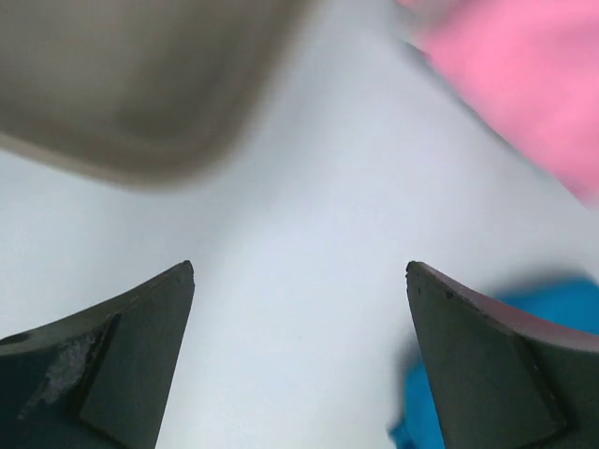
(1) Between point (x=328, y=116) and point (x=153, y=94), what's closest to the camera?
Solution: point (x=153, y=94)
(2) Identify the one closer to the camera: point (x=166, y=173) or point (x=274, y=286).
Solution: point (x=166, y=173)
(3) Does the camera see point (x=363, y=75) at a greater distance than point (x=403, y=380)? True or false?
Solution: false
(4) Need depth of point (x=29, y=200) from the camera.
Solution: 24.3 centimeters
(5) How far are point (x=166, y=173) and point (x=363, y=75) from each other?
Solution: 16.5 centimeters
